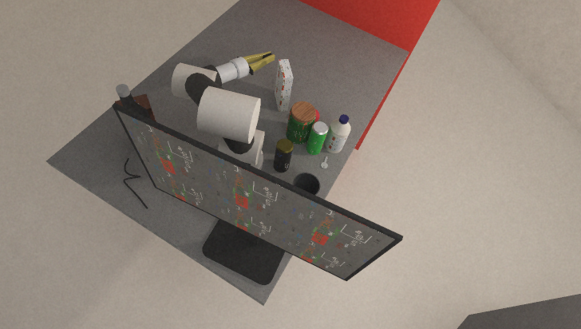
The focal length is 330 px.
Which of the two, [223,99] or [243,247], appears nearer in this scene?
[223,99]

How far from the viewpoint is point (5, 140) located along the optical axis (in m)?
1.959

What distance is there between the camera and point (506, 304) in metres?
1.835

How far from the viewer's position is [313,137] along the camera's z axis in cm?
108.2

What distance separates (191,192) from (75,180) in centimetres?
46.4

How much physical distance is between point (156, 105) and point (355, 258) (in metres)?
0.887

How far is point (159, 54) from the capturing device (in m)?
2.436

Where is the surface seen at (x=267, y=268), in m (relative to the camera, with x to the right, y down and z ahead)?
(-0.065, 0.294, 0.950)

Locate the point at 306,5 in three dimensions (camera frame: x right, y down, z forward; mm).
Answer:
(78, -766, 1586)

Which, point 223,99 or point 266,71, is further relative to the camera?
point 266,71

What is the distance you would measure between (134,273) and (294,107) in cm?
124.0

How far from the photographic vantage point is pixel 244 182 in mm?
635

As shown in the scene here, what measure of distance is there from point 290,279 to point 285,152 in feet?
3.255

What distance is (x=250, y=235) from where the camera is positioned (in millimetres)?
931

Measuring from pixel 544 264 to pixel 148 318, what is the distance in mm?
2213

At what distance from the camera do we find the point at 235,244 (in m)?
0.972

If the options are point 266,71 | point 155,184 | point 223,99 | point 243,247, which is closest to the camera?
point 223,99

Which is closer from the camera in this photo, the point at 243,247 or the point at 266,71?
the point at 243,247

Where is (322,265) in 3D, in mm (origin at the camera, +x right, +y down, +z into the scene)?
(80, 251, 833)

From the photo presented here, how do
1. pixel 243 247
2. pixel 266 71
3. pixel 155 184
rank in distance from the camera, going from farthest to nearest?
pixel 266 71 > pixel 243 247 > pixel 155 184

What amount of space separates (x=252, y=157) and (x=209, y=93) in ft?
1.002

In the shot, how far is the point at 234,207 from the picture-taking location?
770mm

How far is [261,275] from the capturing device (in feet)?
3.081
